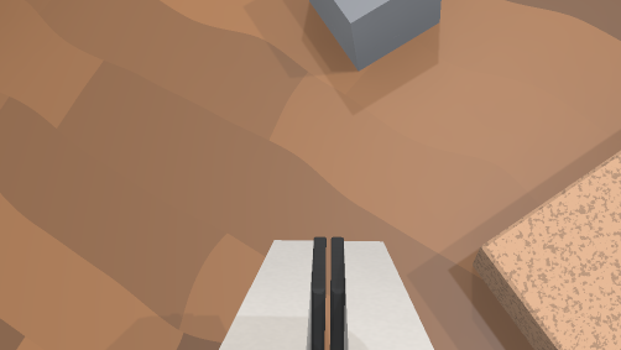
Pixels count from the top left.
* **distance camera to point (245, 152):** 0.187 m
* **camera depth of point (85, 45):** 0.203 m
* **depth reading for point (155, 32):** 0.201 m
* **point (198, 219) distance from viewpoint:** 0.183 m
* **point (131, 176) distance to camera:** 0.189 m
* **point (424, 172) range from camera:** 0.179 m
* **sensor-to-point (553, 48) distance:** 0.184 m
